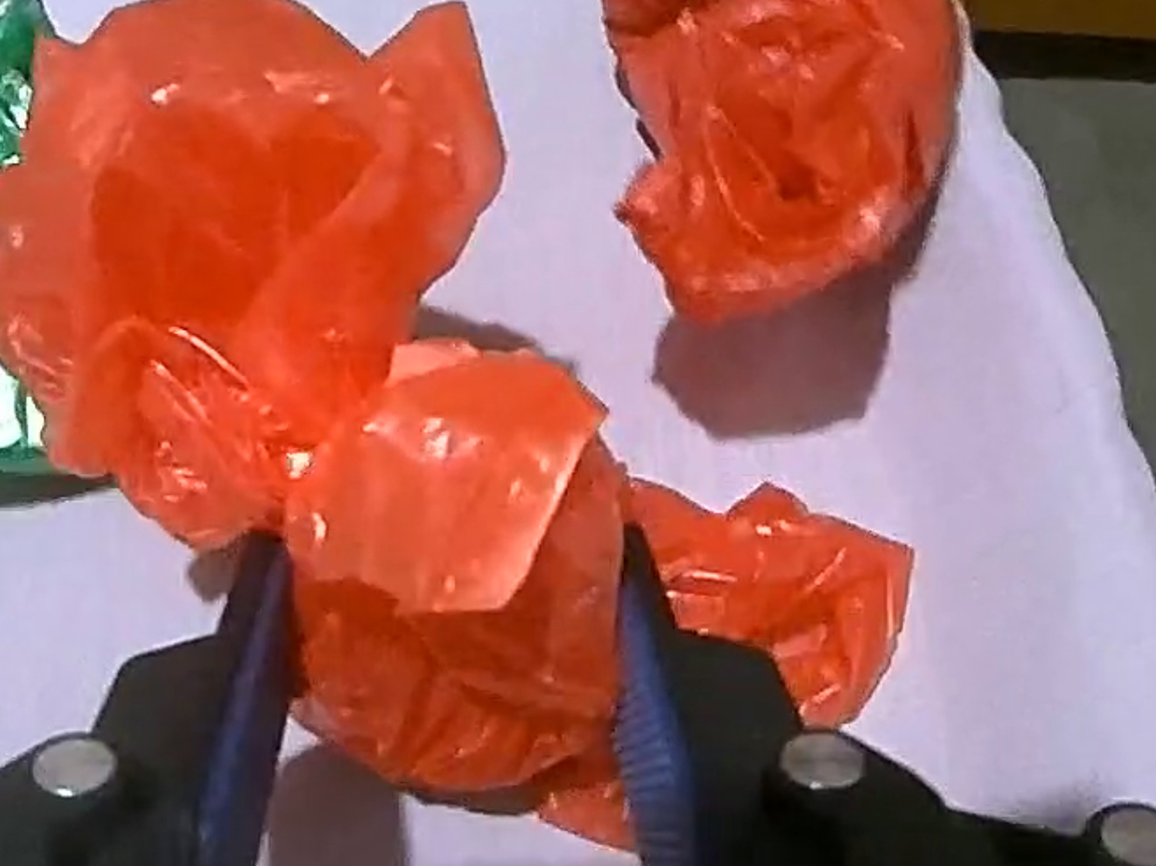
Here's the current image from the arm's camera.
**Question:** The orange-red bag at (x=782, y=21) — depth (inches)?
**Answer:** Close to 5.8 inches.

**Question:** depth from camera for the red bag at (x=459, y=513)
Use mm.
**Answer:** It's about 103 millimetres away.

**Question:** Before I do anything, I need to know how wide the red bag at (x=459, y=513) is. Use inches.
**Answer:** It measures about 1.3 inches.

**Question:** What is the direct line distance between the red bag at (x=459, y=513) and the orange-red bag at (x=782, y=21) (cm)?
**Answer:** 8.9 centimetres or so.

